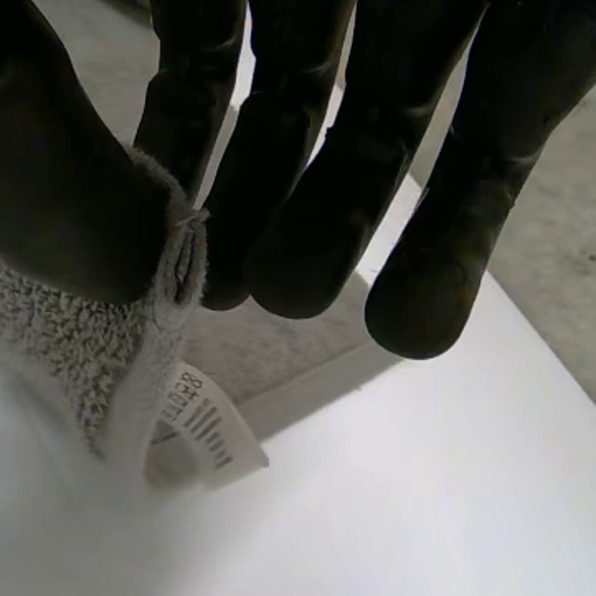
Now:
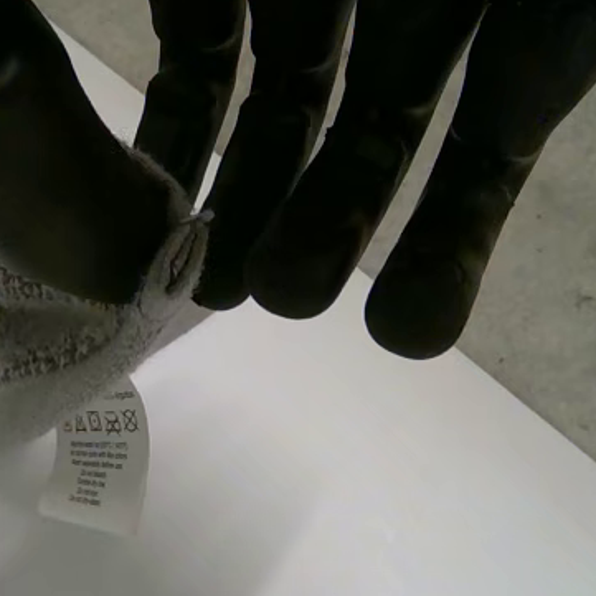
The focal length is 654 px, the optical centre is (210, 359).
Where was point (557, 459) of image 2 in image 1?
out of view
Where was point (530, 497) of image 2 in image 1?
out of view
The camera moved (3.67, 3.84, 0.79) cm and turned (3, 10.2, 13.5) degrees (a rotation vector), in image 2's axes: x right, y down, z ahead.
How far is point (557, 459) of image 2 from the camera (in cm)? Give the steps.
Match in image 1: out of view, so can't triangulate
Depth by eye ~ 54.8 cm
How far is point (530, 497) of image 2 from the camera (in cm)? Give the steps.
Match in image 1: out of view, so can't triangulate
Depth by eye ~ 45.1 cm
